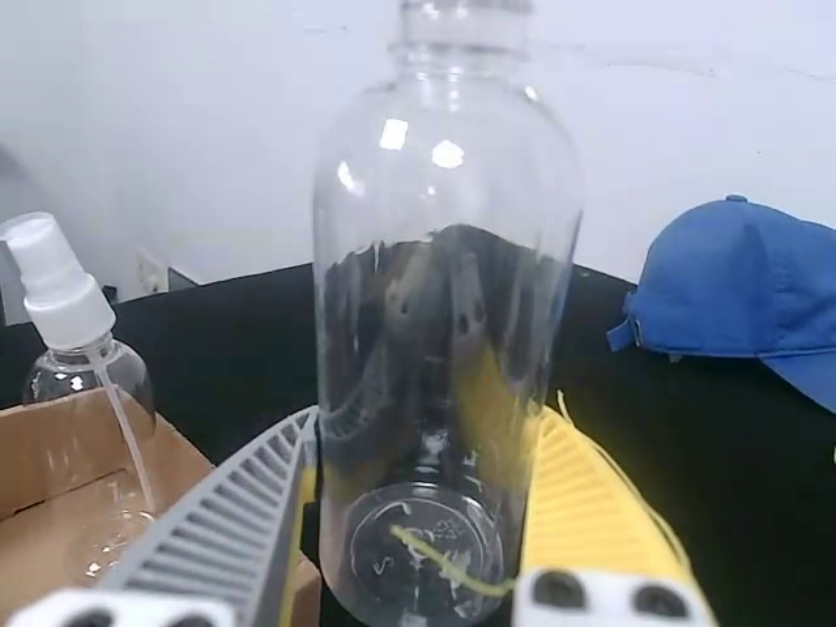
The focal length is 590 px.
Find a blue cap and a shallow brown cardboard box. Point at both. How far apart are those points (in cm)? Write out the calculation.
Blue cap: pixel (738, 277), depth ≈ 44.8 cm
Shallow brown cardboard box: pixel (39, 508), depth ≈ 27.4 cm
Gap in the image plane ≈ 43.5 cm
Depth gap = 44.8 − 27.4 = 17.4 cm
Distance = √(gap in the image plane² + depth gap²) = √(43.5² + 17.4²) = 46.9 cm
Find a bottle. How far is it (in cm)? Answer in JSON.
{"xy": [85, 362], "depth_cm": 18.1}
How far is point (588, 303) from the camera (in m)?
0.59
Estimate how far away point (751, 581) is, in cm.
28.4
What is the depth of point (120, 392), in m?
0.19
